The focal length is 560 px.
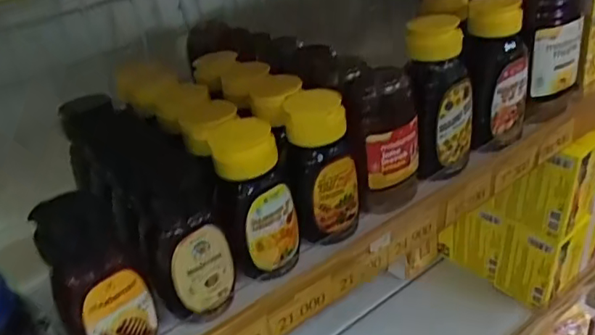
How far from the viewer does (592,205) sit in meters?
0.586

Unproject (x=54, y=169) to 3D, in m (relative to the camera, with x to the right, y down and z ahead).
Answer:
(-0.231, 0.002, 0.531)

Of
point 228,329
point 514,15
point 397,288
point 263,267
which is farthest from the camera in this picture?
point 397,288

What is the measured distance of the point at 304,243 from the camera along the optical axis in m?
0.376

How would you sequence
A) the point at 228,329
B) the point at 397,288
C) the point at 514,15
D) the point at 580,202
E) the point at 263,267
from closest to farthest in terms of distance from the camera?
the point at 228,329 → the point at 263,267 → the point at 514,15 → the point at 580,202 → the point at 397,288

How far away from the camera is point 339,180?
0.367 meters

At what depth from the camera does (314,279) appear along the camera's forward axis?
0.361 metres

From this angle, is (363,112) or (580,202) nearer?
(363,112)

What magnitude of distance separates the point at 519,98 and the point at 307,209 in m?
0.211

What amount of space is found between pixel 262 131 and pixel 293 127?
0.037 m

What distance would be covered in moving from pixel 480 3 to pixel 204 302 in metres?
0.302

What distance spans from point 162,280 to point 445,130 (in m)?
0.230

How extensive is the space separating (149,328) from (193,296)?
30 mm

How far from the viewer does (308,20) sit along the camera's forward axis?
25.29 inches

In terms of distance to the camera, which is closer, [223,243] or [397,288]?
[223,243]

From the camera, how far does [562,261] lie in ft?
1.927

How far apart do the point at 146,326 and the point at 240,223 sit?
0.082m

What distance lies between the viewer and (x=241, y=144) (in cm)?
32.7

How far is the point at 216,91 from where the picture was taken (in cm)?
42.8

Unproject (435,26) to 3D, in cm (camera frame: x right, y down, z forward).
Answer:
(9.7, -9.9, 39.1)

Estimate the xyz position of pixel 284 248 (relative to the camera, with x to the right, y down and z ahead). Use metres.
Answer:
(-0.009, 0.053, 0.363)

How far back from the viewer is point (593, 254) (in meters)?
0.655

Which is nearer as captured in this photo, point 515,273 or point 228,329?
point 228,329
